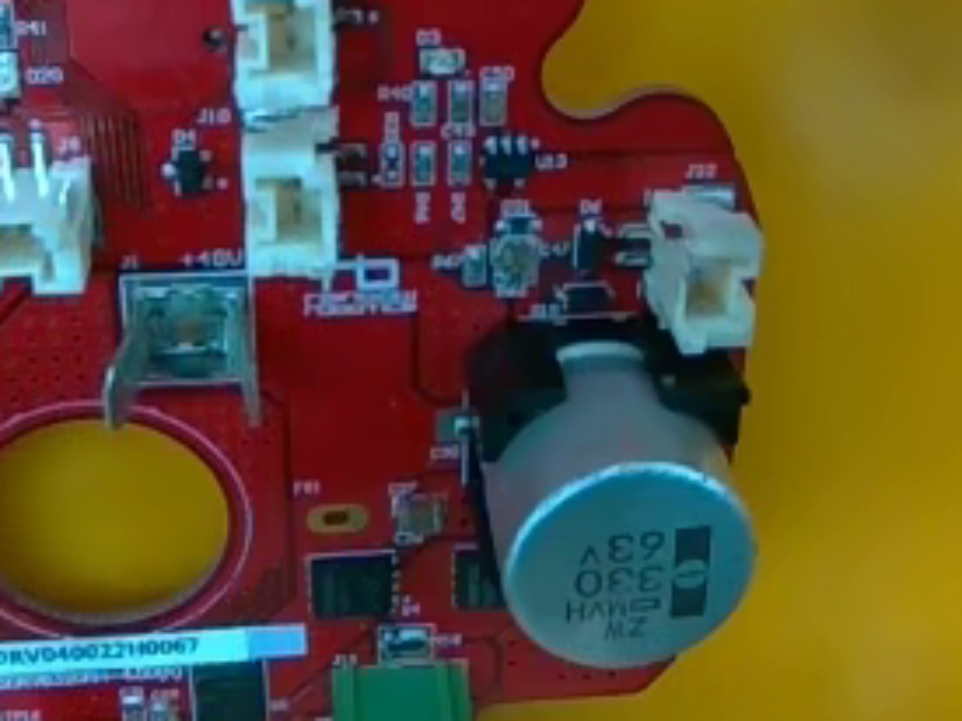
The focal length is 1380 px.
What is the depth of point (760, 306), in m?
0.11
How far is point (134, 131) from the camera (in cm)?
8.5
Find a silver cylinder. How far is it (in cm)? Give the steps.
Location: (613, 526)
Opposite edges: (560, 370), (663, 661)
Apparent size = √((663 − 560)² + (661 − 370)²) = 309 px
True size ≈ 1.9 cm
Distance from the camera = focal length × true size ÷ apparent size = 1380 × 1.9 ÷ 309 = 8.5 cm
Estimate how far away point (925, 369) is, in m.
0.11
